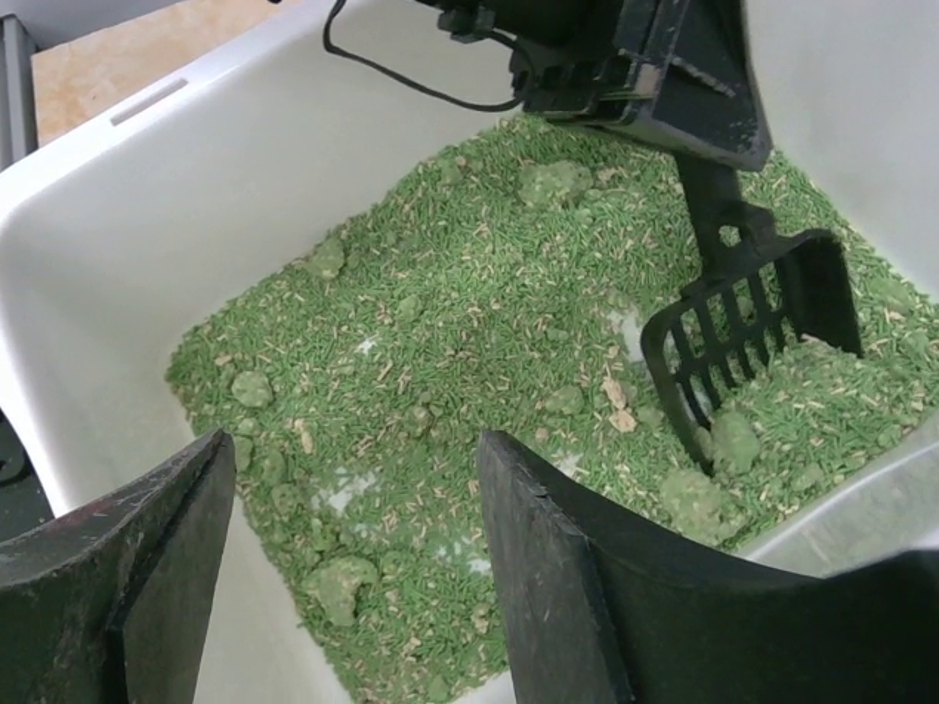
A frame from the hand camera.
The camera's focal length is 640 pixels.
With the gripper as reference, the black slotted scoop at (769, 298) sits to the right.
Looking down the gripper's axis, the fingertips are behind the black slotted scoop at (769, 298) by 14 cm.
